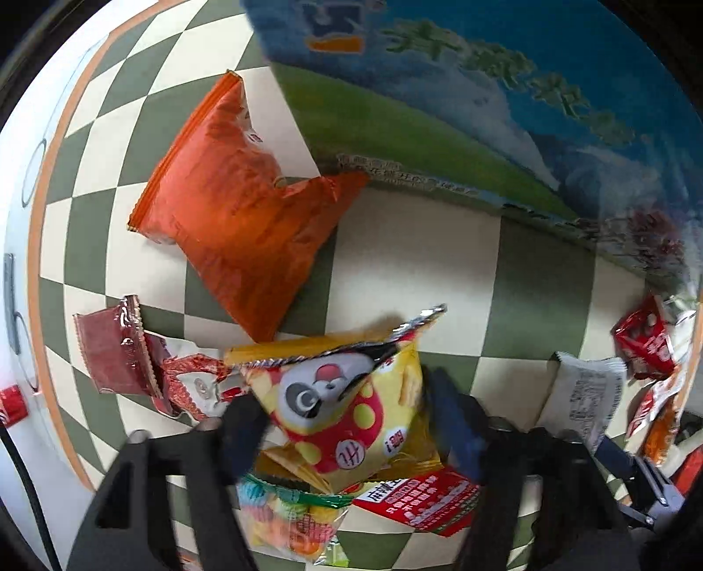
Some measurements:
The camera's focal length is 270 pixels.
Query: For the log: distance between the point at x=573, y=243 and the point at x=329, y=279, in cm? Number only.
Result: 12.7
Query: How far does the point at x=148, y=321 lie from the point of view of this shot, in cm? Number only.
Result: 11.6
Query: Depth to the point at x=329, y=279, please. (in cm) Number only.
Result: 11.0
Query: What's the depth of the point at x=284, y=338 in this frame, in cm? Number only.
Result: 11.4
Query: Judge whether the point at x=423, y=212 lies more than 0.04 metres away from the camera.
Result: Yes.
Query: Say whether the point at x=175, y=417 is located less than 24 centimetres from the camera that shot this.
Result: Yes.
